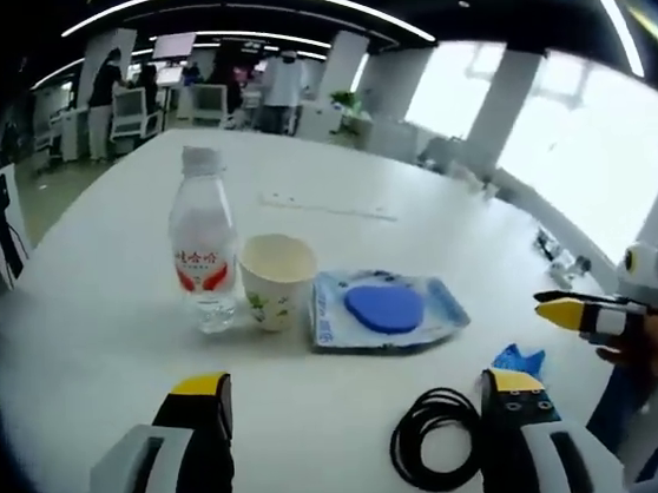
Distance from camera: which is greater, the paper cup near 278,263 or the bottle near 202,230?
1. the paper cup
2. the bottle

1.

